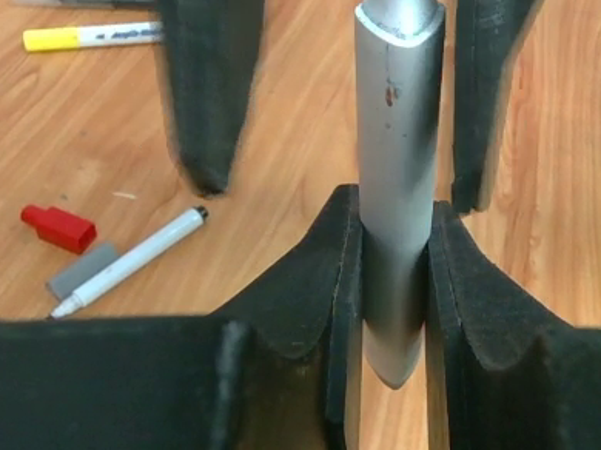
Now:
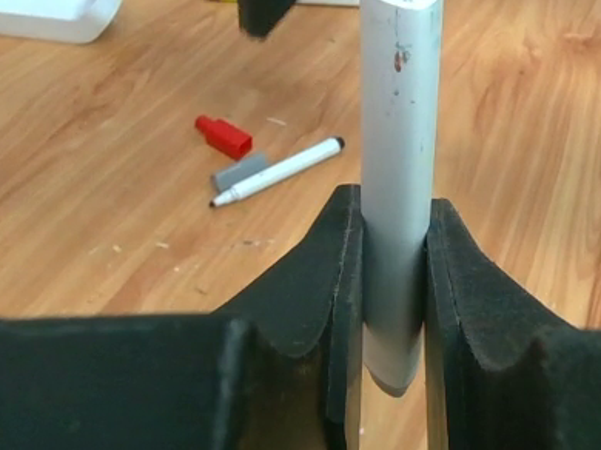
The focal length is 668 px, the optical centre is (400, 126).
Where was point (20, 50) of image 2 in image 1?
out of view
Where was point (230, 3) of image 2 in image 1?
[57, 54]
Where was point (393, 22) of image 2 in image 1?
moved
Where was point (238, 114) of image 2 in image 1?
[75, 195]
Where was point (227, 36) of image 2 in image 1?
[56, 94]
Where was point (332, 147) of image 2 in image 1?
[191, 220]
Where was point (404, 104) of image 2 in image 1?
moved
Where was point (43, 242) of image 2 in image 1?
out of view
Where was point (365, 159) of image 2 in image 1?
moved
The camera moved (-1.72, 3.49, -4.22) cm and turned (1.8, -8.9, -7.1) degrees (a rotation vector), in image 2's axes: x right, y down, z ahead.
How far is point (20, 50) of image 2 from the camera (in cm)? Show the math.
Same point in image 1: out of view, so can't triangulate
Estimated depth ≈ 40.9 cm
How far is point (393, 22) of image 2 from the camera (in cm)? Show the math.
Same point in image 1: it moved, so can't triangulate
Estimated depth ≈ 9.4 cm
